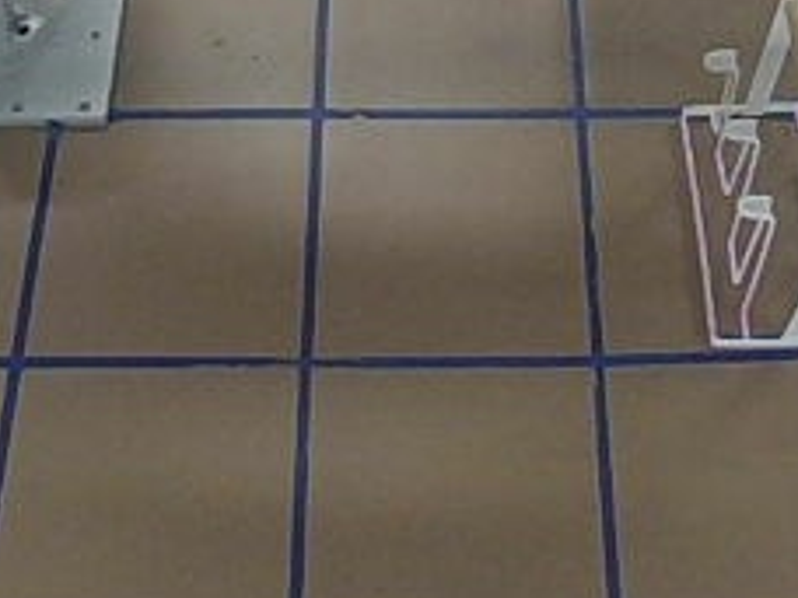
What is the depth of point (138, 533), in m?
1.00
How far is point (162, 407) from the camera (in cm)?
104.6
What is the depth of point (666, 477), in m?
1.01
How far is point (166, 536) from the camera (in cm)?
99.4
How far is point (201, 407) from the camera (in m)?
1.05
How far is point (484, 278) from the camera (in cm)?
110.1
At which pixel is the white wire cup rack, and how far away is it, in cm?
(789, 243), 110.6 cm
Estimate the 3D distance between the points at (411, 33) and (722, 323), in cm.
40.1
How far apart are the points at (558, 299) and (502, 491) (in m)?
0.17
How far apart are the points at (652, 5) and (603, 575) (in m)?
0.55
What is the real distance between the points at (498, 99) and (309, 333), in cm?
28.3
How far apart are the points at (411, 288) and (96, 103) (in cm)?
34.5
